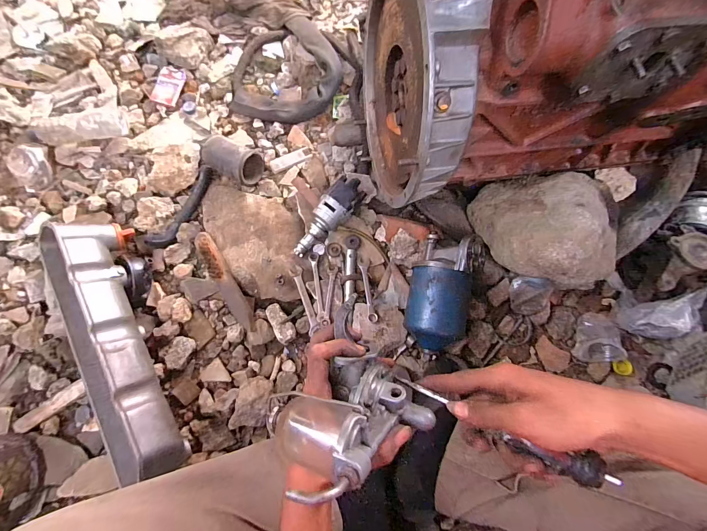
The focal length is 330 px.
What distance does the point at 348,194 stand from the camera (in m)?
0.673

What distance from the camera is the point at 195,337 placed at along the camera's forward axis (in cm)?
66.1

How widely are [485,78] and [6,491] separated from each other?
908mm

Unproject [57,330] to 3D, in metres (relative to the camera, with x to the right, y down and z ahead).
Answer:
(-0.569, 0.125, 0.638)

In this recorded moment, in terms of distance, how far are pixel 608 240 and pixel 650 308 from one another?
8.57 inches

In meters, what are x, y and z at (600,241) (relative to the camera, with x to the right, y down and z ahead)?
(0.372, -0.035, 0.500)

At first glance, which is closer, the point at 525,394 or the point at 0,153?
the point at 525,394

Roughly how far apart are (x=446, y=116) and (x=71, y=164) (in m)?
0.846

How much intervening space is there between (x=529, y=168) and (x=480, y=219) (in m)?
0.119

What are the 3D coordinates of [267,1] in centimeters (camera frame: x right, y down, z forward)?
(-22.0, -67.4, 84.8)

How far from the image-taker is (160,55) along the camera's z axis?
84.4 cm

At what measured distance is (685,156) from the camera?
594 millimetres

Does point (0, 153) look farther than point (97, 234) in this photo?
Yes

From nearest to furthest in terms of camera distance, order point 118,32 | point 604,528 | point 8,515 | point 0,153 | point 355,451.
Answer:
point 355,451
point 604,528
point 8,515
point 0,153
point 118,32

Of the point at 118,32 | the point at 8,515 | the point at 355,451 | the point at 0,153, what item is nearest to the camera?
the point at 355,451

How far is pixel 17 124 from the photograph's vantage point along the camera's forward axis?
2.618 ft

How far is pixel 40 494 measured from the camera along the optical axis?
55.3 cm

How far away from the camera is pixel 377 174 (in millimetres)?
677

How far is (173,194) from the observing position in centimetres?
73.7

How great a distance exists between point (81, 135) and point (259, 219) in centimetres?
46.1

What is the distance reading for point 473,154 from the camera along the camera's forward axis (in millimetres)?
512

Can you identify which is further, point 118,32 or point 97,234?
point 118,32

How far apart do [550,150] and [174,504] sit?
0.706 meters
